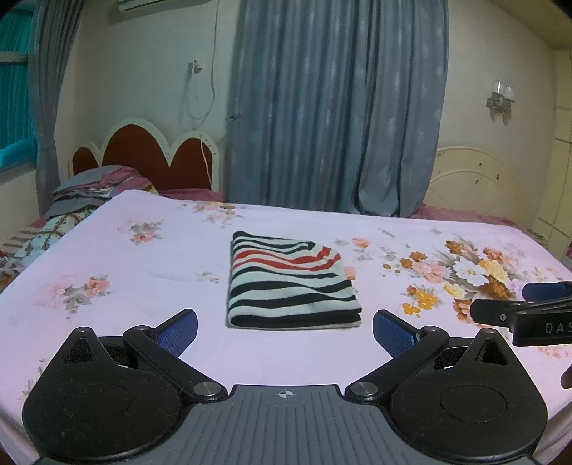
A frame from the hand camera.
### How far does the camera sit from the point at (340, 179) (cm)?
approx. 186.4 centimetres

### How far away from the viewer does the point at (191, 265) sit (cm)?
approx. 60.3 centimetres

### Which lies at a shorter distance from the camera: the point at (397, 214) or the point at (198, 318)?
the point at (198, 318)

